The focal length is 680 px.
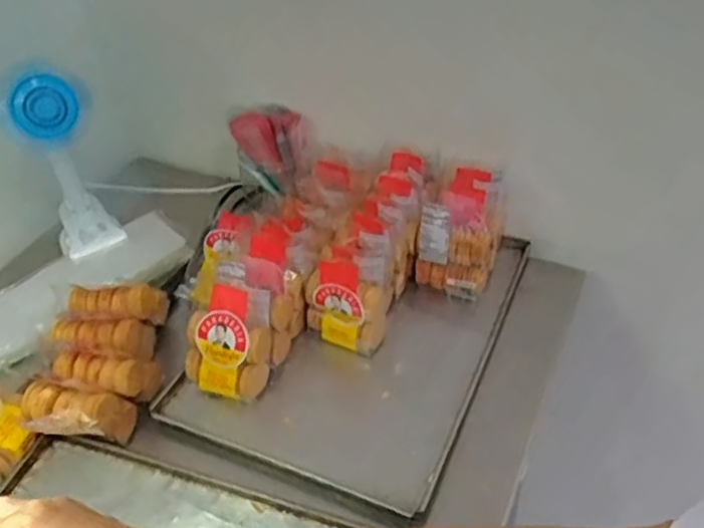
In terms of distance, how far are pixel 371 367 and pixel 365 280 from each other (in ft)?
0.347

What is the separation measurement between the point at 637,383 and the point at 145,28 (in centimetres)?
87.0

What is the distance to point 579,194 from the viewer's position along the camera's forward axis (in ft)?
2.508

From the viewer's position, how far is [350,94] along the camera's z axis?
929 millimetres

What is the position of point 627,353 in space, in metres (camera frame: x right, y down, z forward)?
(0.367, 0.120, 0.909)

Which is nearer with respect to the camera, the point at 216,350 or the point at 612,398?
the point at 216,350

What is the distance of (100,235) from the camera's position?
0.910 meters

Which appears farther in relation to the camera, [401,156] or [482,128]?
[401,156]

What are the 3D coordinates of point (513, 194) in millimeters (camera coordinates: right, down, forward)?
(202, -87, 849)

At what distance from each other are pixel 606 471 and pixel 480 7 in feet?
2.330

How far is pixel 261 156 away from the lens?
2.960 feet

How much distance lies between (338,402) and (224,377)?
0.420 feet

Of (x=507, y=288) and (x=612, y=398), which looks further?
(x=612, y=398)

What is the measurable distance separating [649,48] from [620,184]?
26.9 cm

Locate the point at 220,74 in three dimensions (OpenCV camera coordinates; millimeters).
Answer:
(-199, -286, 1029)

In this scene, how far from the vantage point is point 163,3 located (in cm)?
98.0

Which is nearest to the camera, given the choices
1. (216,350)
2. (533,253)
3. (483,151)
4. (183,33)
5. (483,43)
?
(483,43)

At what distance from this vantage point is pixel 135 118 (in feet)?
3.619

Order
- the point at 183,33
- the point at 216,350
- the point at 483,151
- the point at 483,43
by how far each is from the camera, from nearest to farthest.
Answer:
the point at 483,43, the point at 216,350, the point at 483,151, the point at 183,33

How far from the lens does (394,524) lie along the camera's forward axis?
648 millimetres

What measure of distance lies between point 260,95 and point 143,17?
20.4 centimetres

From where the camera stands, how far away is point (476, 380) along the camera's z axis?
0.733 m

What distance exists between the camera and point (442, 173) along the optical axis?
88.1cm
